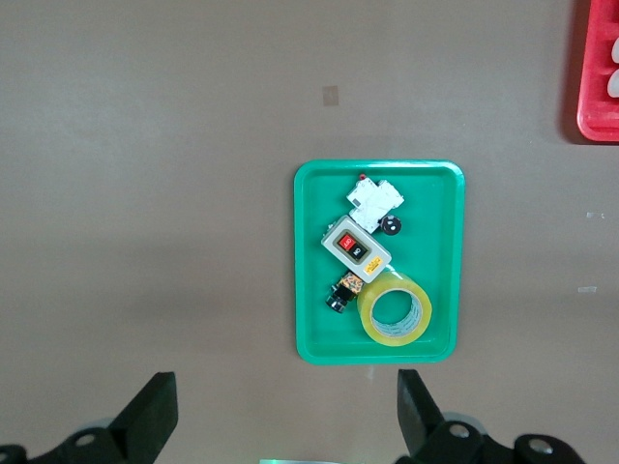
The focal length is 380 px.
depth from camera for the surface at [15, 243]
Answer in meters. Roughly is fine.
0.60
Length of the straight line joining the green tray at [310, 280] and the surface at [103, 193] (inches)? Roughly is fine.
14
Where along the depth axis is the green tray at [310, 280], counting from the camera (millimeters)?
614
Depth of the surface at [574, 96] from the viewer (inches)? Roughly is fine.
23
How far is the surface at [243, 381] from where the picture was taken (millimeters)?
646
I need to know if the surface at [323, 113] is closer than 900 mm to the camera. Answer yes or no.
yes
